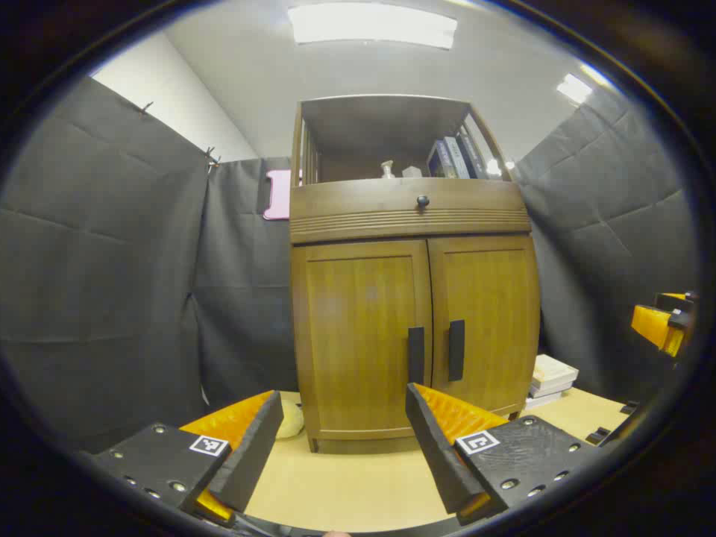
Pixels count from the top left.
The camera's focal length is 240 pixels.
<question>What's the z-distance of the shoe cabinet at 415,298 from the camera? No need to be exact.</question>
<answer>0.27 m or so.</answer>
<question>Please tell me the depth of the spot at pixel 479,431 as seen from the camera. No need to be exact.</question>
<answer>Estimated at 0.07 m.</answer>
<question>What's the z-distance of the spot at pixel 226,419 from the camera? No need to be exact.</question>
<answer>It's roughly 0.08 m from the lens.</answer>
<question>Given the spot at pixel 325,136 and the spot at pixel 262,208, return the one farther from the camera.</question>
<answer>I'd go with the spot at pixel 262,208.</answer>
